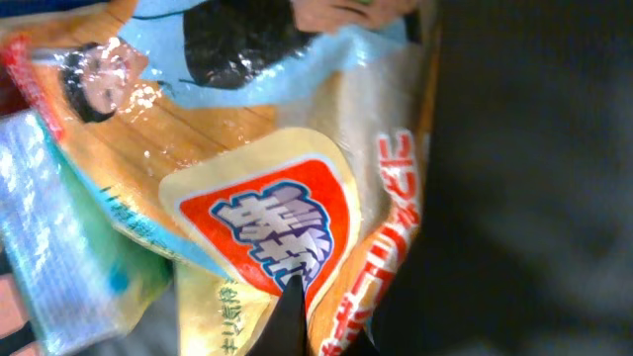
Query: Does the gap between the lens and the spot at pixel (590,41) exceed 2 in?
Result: yes
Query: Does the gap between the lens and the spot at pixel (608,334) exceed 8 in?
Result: no
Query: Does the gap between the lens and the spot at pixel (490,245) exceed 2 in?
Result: yes
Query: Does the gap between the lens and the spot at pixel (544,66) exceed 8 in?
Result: no
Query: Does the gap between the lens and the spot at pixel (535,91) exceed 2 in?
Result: yes
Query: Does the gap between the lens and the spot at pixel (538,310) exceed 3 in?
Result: yes
